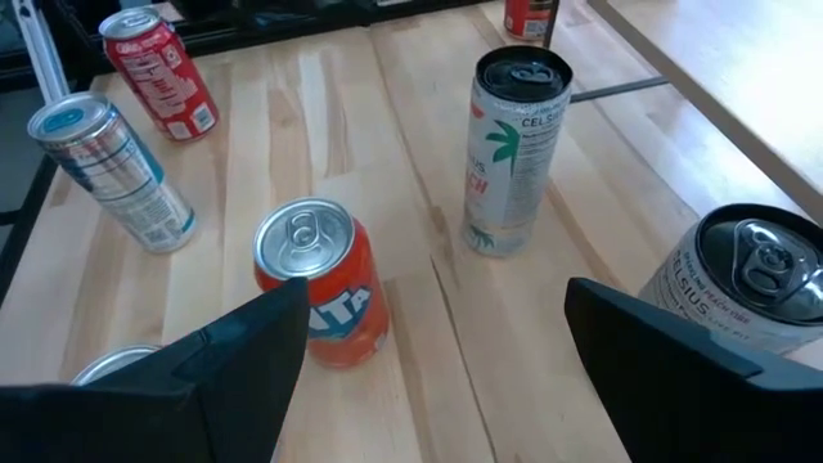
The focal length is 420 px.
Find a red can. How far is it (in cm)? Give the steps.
Position in the image: (149, 58)
Edges: (134, 90), (187, 54)
Apparent span = √((187 − 134)² + (90 − 54)²) = 64 px
Real span ≈ 6.2 cm
Distance = focal length × real span ÷ apparent span = 420 × 6.2 ÷ 64 = 40.7 cm
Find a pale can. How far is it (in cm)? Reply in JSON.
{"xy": [81, 130], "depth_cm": 27.4}
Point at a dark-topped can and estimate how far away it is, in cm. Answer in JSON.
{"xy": [521, 85], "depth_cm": 23.3}
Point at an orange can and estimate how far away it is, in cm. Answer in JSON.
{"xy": [313, 246], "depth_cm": 21.8}
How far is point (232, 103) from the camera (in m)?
0.50
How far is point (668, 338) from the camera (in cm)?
7.1
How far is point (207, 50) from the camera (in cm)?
57.0
